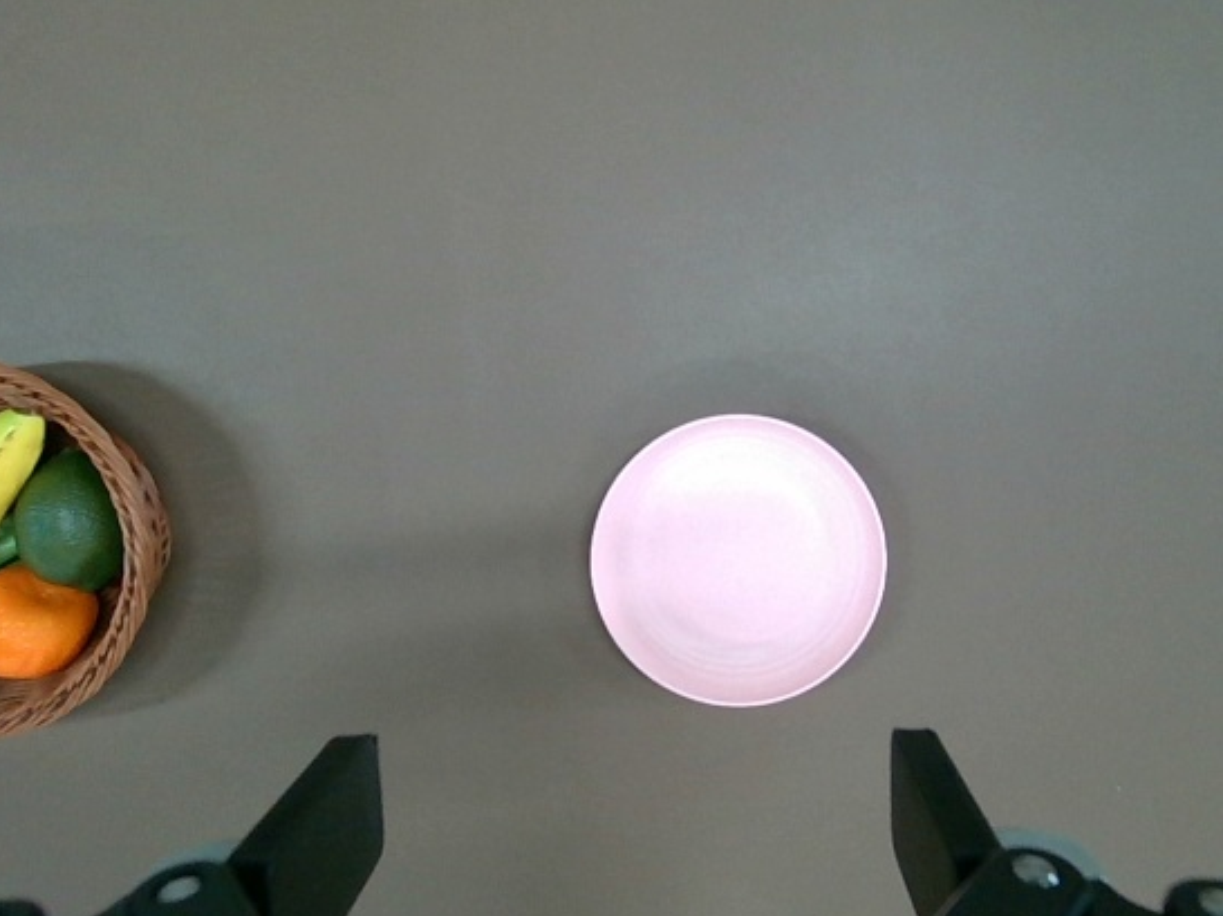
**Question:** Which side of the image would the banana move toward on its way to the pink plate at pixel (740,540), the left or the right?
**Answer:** right

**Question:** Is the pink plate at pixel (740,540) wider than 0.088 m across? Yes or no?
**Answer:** yes

